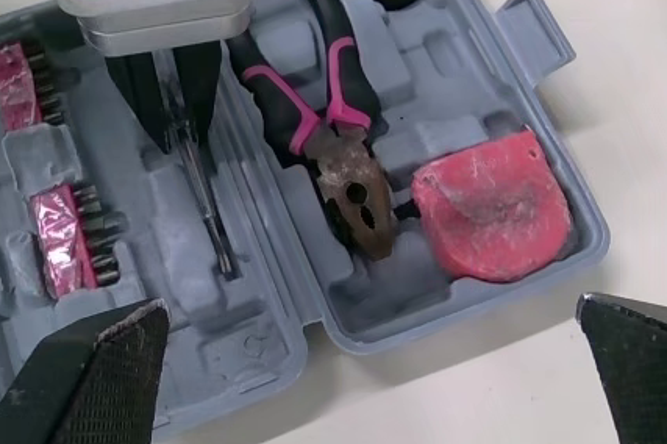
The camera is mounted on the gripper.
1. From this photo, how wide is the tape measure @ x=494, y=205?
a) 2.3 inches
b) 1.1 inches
a
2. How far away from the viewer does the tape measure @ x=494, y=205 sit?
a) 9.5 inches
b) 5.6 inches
a
